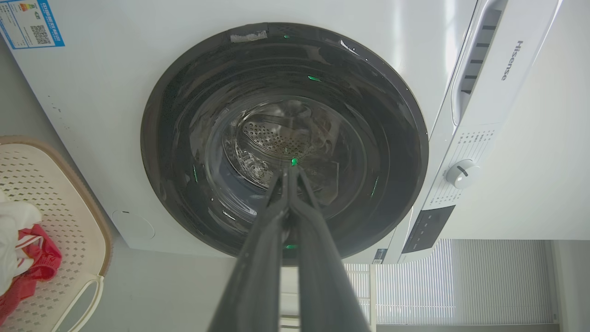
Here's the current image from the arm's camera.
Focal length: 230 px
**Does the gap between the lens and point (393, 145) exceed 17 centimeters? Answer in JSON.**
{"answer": true}

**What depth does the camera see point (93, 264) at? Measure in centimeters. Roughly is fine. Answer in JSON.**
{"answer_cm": 43}

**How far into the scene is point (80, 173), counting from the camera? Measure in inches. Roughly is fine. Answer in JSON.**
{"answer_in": 20}

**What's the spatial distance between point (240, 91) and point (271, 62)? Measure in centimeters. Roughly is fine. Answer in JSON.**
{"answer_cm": 7}

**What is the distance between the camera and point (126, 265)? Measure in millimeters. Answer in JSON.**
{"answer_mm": 667}

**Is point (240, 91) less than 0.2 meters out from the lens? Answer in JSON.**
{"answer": false}

